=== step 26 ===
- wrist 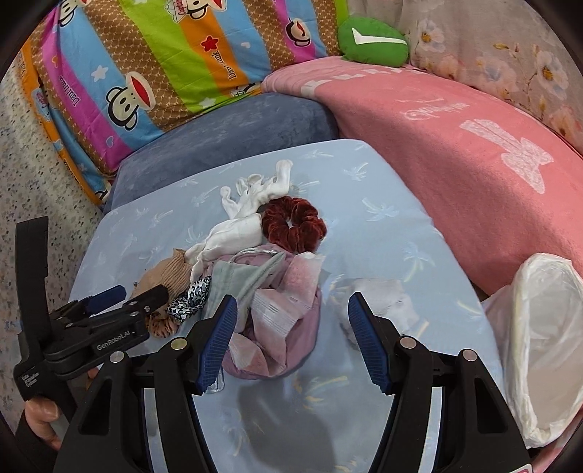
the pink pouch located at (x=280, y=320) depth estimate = 6.0 in
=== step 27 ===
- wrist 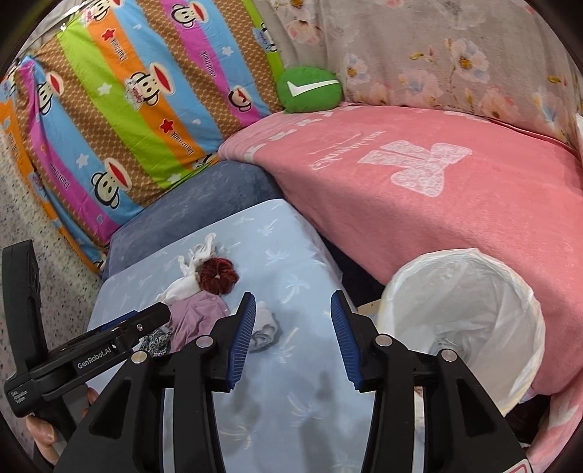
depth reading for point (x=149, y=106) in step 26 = 23.0 in
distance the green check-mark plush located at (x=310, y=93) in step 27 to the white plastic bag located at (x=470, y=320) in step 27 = 46.3 in
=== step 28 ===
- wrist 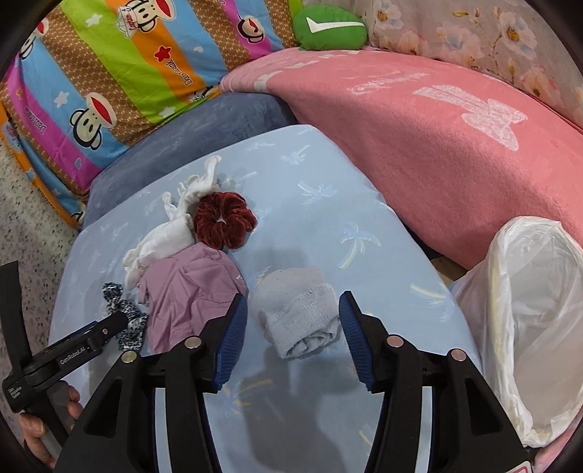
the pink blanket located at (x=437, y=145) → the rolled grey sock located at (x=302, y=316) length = 12.1 in
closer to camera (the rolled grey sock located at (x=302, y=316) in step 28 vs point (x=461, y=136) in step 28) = the rolled grey sock located at (x=302, y=316) in step 28
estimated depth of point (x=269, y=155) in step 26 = 15.9 in
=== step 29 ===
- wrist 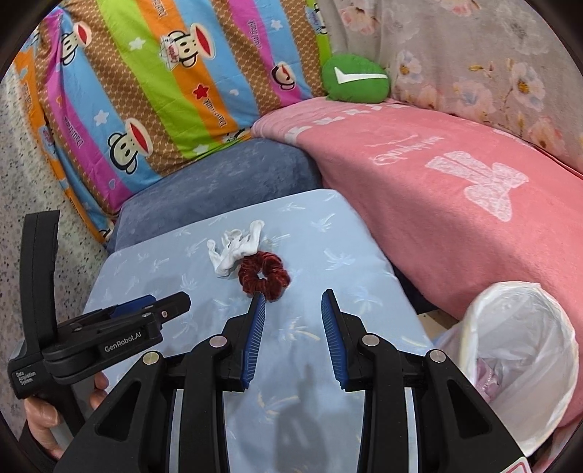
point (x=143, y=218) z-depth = 23.0 in
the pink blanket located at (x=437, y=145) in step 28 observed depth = 10.1 in
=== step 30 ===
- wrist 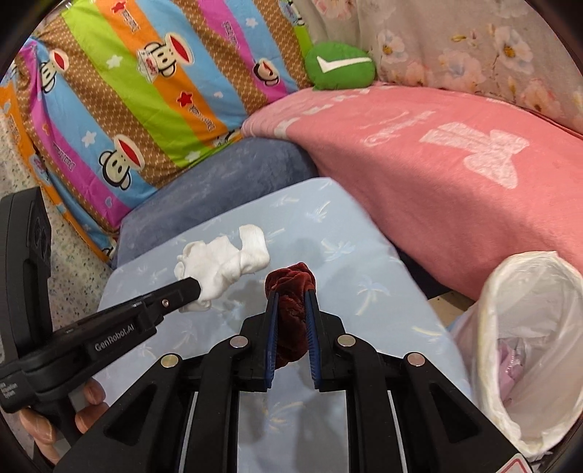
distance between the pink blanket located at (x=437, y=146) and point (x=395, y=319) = 12.8 in
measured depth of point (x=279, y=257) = 12.9 in
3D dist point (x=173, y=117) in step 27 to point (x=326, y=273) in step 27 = 36.9 in
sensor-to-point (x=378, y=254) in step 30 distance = 10.8 in
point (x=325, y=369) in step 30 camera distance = 2.6 in
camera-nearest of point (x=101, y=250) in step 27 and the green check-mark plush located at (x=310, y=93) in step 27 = point (x=101, y=250) in step 27
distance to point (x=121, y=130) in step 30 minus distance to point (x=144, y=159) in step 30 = -4.8 in
